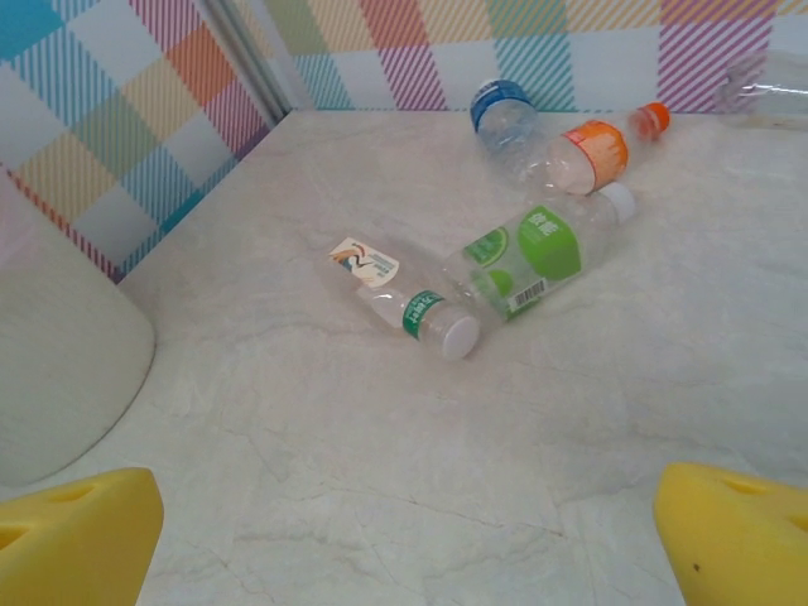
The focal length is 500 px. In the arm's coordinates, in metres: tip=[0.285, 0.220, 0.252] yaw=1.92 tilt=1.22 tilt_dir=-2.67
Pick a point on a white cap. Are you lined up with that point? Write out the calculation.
White cap: at (619, 195)
Spot straight below the gripper: below the picture
Gap right in the picture ≈ 0.118 m
Gap up in the picture ≈ 0.293 m
Picture right, in the arm's axes = (cos(yaw), sin(yaw)) = (cos(1.92), sin(1.92)) = (-0.342, 0.940)
Picture up, in the arm's axes = (-sin(yaw), cos(yaw)) = (-0.940, -0.342)
Move = gap right × picture right + gap up × picture up = 0.118 × (-0.342, 0.940) + 0.293 × (-0.940, -0.342) = (-0.316, 0.011) m
Goal = tip + move = (0.285, 0.220) + (-0.316, 0.011) = (-0.031, 0.231) m
Distance to move = √((-0.316)² + 0.011²) = 0.316 m
Lined up (within 0.02 m)? 0.316 ≥ 0.02, so no
